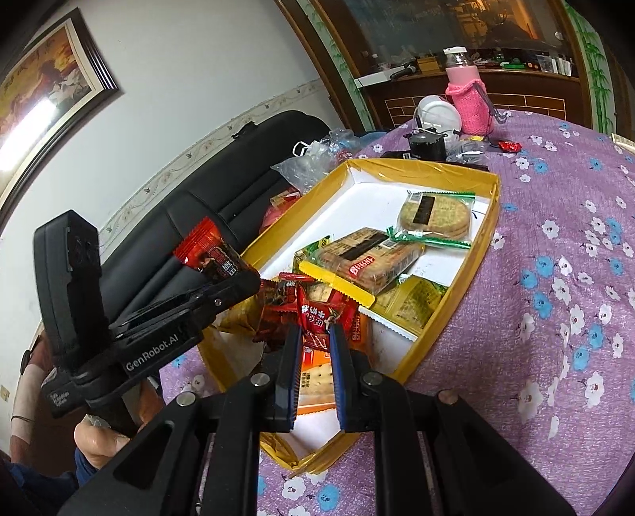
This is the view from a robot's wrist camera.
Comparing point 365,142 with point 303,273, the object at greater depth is point 365,142.
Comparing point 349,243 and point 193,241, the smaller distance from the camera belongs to point 193,241.
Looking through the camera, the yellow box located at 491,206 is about 6.8 inches away.
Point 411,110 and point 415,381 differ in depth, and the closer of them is point 415,381.
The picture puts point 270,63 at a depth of 47.1 inches.
